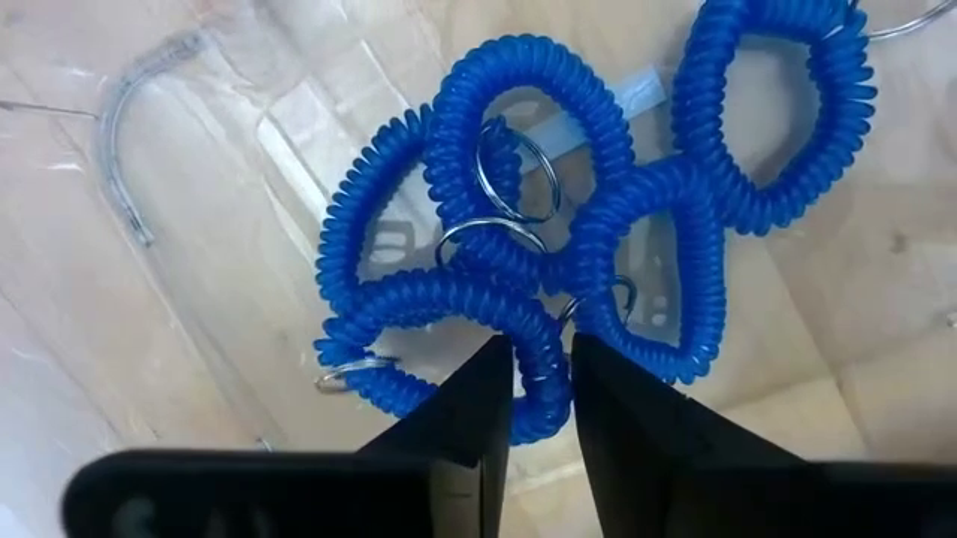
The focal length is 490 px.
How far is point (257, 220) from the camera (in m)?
0.13
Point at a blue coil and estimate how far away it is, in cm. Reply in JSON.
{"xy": [818, 23], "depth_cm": 10.1}
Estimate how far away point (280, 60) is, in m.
0.12
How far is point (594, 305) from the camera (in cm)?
10.5
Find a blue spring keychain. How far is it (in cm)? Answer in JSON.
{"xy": [696, 186], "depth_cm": 10.5}
